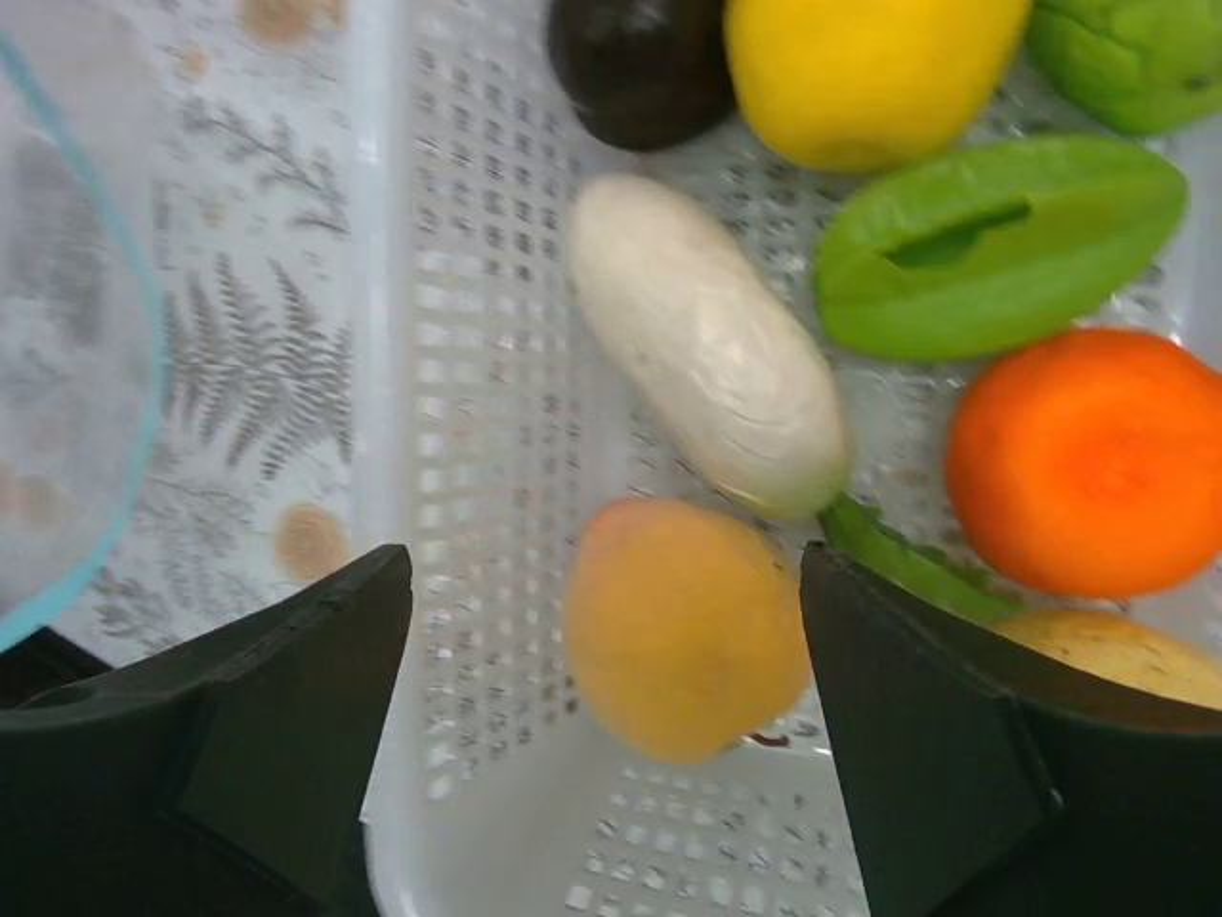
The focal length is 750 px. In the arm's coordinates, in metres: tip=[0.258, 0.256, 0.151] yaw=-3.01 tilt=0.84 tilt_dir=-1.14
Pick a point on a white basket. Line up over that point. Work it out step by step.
White basket: pixel (506, 810)
Where the gripper would land: (698, 507)
Offset right in the image ≈ -0.060 m
Offset up in the image ≈ -0.102 m
Image right, in the arm's axes = (cos(yaw), sin(yaw)) = (cos(-3.01), sin(-3.01)) = (-0.991, -0.131)
Image up, in the arm's axes = (-sin(yaw), cos(yaw)) = (0.131, -0.991)
Move = offset right * image right + offset up * image up = -0.060 * (-0.991, -0.131) + (-0.102) * (0.131, -0.991) = (0.046, 0.109) m
Goal = tip + move = (0.258, 0.256) + (0.046, 0.109) = (0.304, 0.365) m
Length of the move = sqrt(0.046^2 + 0.109^2) = 0.118 m
Lined up already (within 0.02 m)? 0.118 >= 0.02, so no
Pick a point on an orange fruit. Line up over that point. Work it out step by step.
Orange fruit: pixel (1083, 449)
Where the gripper would land: (698, 507)
Offset right in the image ≈ 0.102 m
Offset up in the image ≈ 0.021 m
Image right, in the arm's axes = (cos(yaw), sin(yaw)) = (cos(-3.01), sin(-3.01)) = (-0.991, -0.131)
Image up, in the arm's axes = (-sin(yaw), cos(yaw)) = (0.131, -0.991)
Move = offset right * image right + offset up * image up = 0.102 * (-0.991, -0.131) + 0.021 * (0.131, -0.991) = (-0.098, -0.034) m
Goal = tip + move = (0.258, 0.256) + (-0.098, -0.034) = (0.160, 0.222) m
Length of the move = sqrt((-0.098)^2 + (-0.034)^2) = 0.104 m
Lined up already (within 0.02 m)? 0.104 >= 0.02, so no
